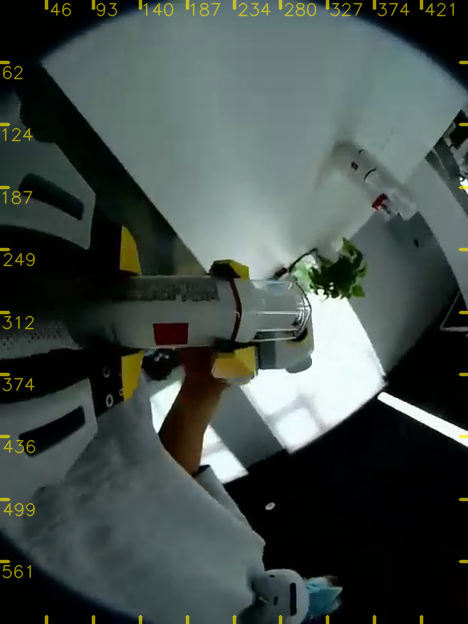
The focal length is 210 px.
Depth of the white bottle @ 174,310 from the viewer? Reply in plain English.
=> Close to 9.1 cm.
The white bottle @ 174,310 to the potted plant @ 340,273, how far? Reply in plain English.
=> roughly 119.8 cm
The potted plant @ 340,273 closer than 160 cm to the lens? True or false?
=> True
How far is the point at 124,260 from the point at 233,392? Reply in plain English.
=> Just about 265.3 cm.
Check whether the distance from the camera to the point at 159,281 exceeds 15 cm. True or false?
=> False
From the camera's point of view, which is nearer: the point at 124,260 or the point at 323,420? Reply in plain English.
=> Looks like the point at 124,260.
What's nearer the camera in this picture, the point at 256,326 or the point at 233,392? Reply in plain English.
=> The closer one is the point at 256,326.
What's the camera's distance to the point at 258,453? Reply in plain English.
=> Roughly 246.6 cm from the viewpoint.
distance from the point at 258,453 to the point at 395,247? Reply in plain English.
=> roughly 358.6 cm
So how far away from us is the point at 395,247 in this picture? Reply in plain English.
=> Close to 222.9 cm.
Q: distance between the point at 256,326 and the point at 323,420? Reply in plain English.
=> Best guess: 295.8 cm.
